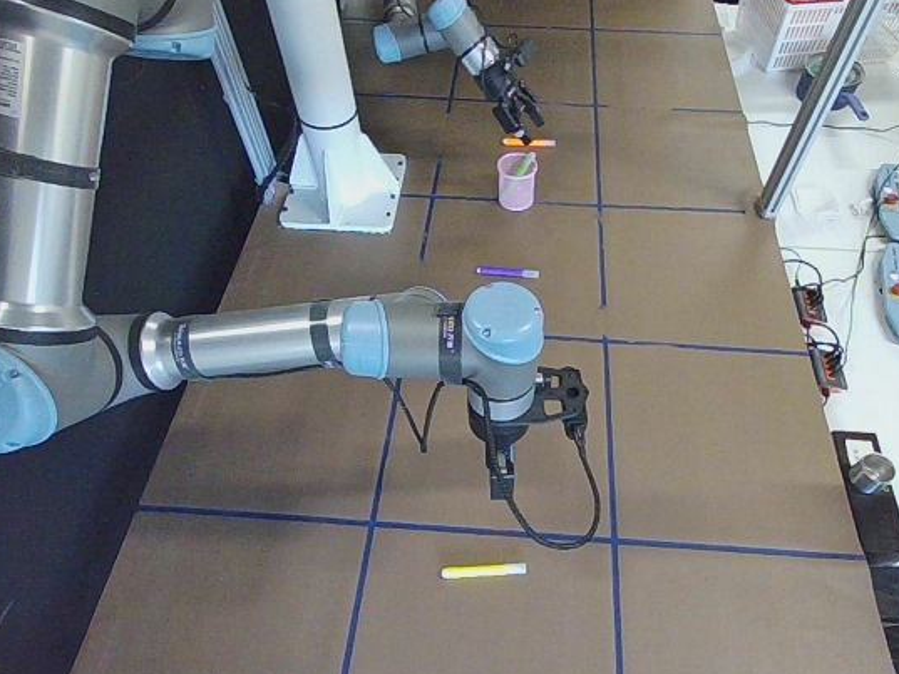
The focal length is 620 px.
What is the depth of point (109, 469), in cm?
111.3
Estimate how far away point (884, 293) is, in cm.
142.2
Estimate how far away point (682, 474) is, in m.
1.075
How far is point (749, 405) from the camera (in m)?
1.153
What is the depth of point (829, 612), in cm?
94.4
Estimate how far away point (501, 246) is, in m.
1.389
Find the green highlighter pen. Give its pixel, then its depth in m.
(528, 161), 1.421 m
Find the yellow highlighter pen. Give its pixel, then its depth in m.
(466, 569), 0.971 m
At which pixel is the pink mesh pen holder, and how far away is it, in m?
(516, 178), 1.382 m
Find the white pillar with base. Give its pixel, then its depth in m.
(340, 181), 1.383 m
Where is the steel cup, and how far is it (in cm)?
(869, 472), 108.2 cm
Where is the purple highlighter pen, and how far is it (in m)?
(524, 273), 1.339 m
